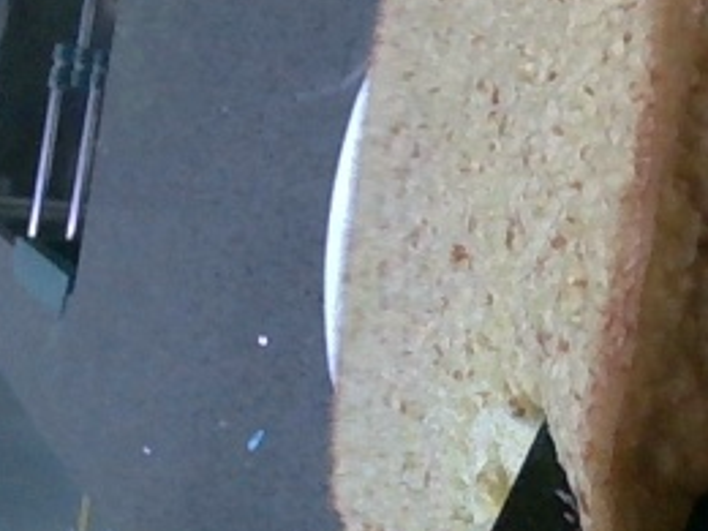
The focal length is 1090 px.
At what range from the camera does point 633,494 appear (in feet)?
0.262

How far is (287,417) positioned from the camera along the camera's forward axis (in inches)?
19.36

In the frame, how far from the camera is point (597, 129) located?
85 millimetres

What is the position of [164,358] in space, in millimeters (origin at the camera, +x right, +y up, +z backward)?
(-107, -53, -651)

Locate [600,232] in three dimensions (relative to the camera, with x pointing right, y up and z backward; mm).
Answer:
(19, 2, -81)

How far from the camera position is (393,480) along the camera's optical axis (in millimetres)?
151

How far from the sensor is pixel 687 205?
0.243 ft

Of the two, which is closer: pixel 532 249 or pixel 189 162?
pixel 532 249

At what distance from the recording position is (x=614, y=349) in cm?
7.7

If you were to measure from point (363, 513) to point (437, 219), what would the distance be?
1.85 inches

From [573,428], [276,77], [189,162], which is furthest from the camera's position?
[189,162]

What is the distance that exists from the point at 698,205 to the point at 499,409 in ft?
0.137

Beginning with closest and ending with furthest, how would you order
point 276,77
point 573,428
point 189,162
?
point 573,428 < point 276,77 < point 189,162

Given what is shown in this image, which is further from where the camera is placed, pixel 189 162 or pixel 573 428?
pixel 189 162

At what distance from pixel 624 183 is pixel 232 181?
51.3cm

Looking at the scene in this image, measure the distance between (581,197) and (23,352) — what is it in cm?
93.9

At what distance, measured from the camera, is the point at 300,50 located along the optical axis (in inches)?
20.35

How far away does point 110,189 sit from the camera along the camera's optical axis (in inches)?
31.79

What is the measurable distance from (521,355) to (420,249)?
5.0 cm

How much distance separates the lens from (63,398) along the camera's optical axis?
0.848m

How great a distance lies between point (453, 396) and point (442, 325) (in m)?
0.012

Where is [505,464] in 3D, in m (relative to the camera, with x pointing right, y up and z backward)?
(0.015, -0.019, -0.107)
